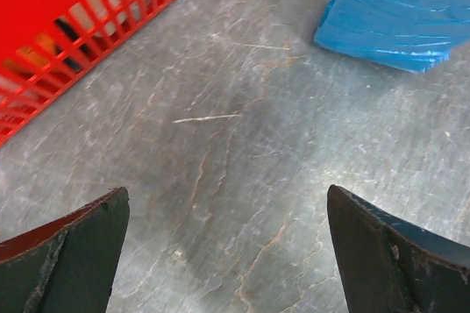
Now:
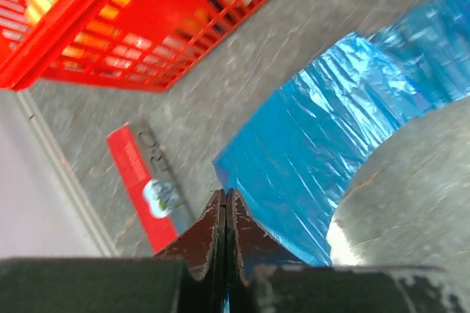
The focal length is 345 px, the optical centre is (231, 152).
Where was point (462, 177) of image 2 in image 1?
hidden
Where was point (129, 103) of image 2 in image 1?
out of view
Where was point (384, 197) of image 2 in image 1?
[296, 254]
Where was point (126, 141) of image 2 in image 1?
out of view
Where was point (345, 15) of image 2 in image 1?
[226, 52]
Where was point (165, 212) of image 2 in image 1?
out of view
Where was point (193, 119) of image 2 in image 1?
[42, 187]
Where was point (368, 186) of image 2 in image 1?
[277, 243]
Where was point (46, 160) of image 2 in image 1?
out of view
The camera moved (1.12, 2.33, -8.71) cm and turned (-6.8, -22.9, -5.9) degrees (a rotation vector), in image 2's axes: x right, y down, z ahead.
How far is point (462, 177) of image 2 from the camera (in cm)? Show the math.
In image 1: hidden, so can't triangulate
Estimated depth ≈ 35.8 cm
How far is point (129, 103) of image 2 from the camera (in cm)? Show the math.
In image 1: out of view, so can't triangulate
Estimated depth ≈ 50.4 cm
